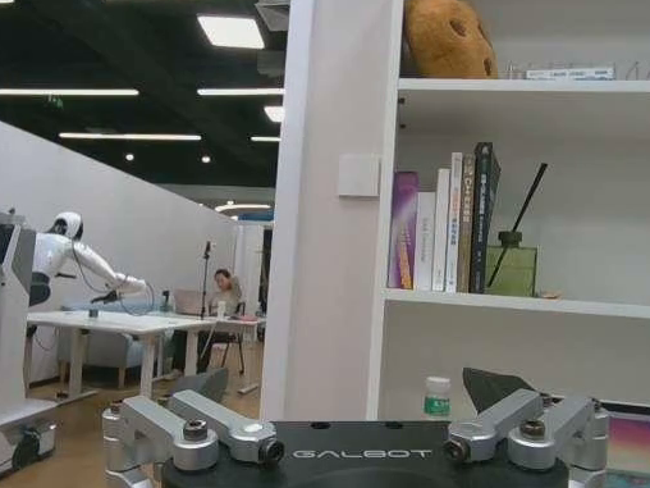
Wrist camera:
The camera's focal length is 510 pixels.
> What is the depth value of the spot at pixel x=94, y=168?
It's 4914 mm away.
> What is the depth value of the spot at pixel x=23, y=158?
It's 4103 mm away.
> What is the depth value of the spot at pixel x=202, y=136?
It's 6917 mm away.
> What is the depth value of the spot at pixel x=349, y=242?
It's 1082 mm away.
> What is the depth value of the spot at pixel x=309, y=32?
It's 1132 mm away.
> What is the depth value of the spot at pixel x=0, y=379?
It's 2454 mm away.
